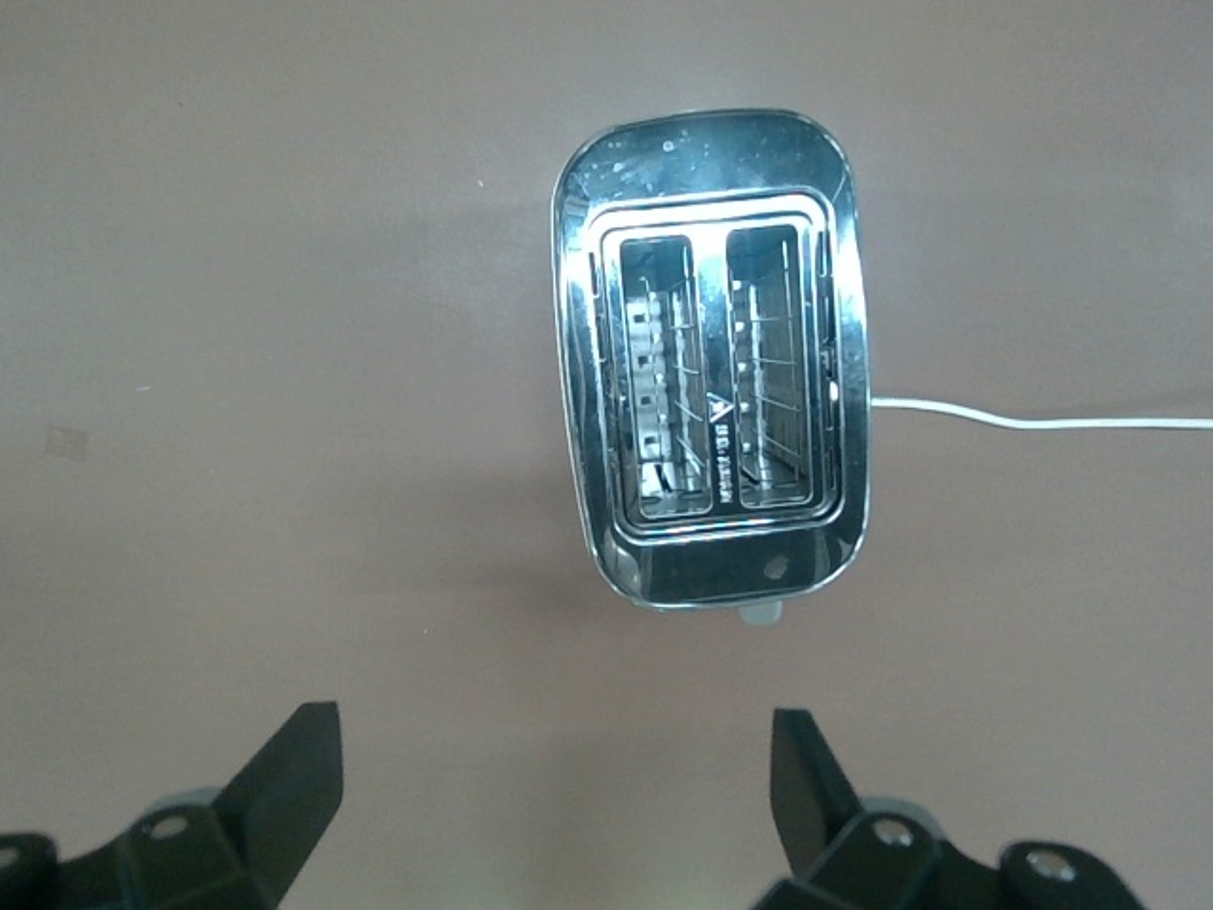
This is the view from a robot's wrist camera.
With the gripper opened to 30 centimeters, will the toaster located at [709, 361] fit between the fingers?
Yes.

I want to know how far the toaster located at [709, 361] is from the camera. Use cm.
About 36.8 centimeters from the camera.

